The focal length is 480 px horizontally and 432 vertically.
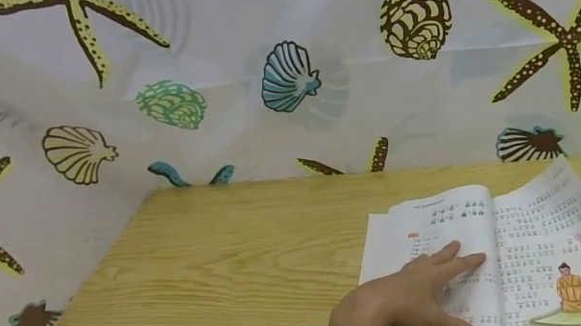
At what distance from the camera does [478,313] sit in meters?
0.421

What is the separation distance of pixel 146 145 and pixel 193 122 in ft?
0.250

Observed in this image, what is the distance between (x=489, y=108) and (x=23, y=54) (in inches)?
20.50

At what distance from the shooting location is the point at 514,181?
59.5cm

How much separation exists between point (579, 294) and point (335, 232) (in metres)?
0.297

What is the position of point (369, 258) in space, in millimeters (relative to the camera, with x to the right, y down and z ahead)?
(91, 123, 552)

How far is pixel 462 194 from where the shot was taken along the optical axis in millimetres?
545

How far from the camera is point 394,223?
1.900ft

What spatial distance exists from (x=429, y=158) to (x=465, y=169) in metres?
0.054

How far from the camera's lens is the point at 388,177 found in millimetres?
679

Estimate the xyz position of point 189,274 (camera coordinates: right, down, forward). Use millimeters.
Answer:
(-117, 150, 622)

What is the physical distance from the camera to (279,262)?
0.594 meters

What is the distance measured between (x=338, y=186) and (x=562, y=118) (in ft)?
1.056

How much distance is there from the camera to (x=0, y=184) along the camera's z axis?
0.582 m

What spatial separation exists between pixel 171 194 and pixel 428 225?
41.4 centimetres

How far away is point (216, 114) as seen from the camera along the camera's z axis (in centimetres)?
69.3

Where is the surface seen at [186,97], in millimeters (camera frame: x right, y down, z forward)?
(-129, -94, 668)

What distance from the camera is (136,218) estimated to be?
2.487ft
